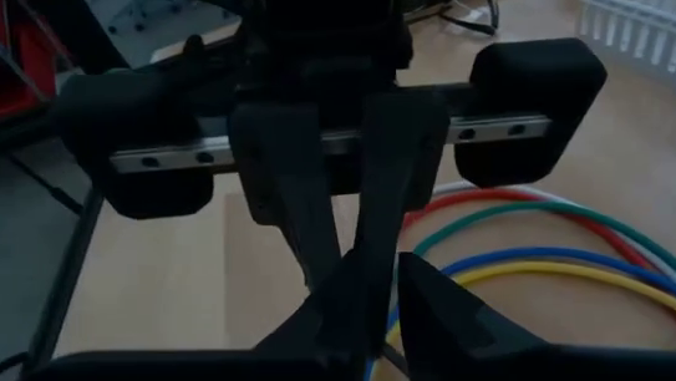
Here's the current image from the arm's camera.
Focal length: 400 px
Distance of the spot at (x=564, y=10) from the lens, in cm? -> 41.9
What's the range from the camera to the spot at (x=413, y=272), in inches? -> 3.5
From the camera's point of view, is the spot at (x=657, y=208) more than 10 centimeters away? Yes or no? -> yes
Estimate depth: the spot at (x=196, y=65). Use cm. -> 43.3
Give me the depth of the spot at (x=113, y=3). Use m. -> 3.175
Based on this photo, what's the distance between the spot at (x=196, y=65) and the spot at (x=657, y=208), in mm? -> 418
